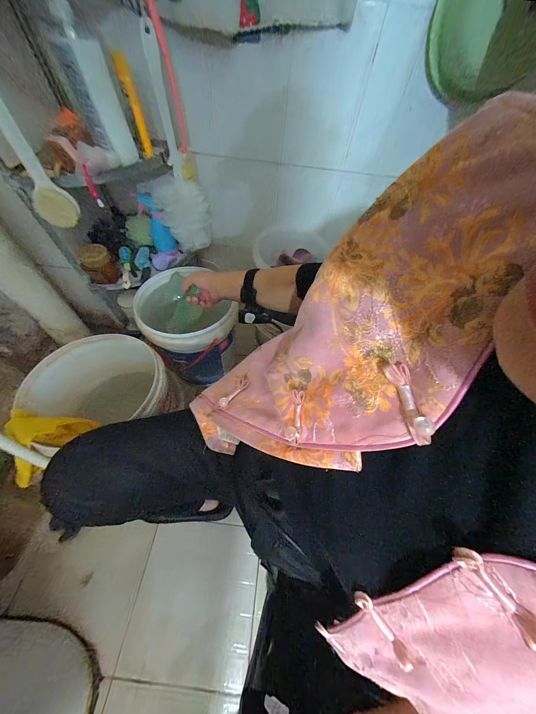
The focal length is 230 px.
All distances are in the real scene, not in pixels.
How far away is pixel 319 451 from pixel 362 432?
41 millimetres

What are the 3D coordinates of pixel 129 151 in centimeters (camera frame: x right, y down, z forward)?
(-36.4, -53.9, 61.6)

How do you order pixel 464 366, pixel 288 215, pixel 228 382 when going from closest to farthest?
pixel 464 366 < pixel 228 382 < pixel 288 215

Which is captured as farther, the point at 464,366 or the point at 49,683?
the point at 49,683

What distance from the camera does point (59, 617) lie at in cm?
57.0

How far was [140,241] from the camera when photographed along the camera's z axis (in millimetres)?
860

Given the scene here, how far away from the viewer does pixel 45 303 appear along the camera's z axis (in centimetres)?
75.5

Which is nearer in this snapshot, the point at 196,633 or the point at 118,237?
the point at 196,633

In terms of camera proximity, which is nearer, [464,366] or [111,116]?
[464,366]

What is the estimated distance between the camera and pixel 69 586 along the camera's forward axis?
598mm

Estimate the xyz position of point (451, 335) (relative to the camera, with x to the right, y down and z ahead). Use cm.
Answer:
(9.8, -1.2, 12.6)

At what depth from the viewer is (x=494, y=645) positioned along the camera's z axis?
0.399ft

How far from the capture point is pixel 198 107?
34.00 inches

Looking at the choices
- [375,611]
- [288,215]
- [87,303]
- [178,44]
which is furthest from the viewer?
[288,215]

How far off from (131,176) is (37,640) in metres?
1.161

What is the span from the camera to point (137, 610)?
58.7 centimetres

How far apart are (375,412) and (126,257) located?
0.980 m

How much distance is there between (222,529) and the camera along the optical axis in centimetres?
68.9

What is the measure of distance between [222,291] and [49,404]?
57.3 cm

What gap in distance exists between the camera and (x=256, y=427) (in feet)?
0.740

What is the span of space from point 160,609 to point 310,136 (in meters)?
1.391

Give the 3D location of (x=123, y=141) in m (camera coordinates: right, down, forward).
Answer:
(-0.368, -0.550, 0.599)

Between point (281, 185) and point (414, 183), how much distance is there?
2.890ft
